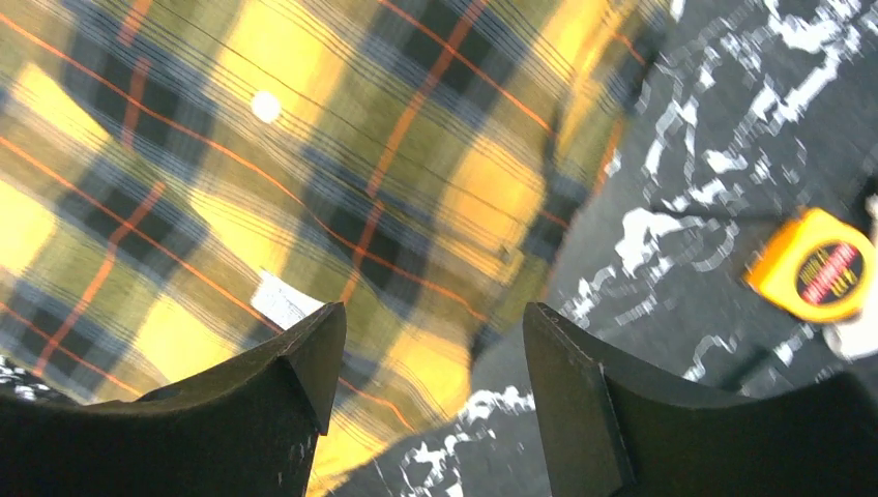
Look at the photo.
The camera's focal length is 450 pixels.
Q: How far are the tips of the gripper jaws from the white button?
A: ~127mm
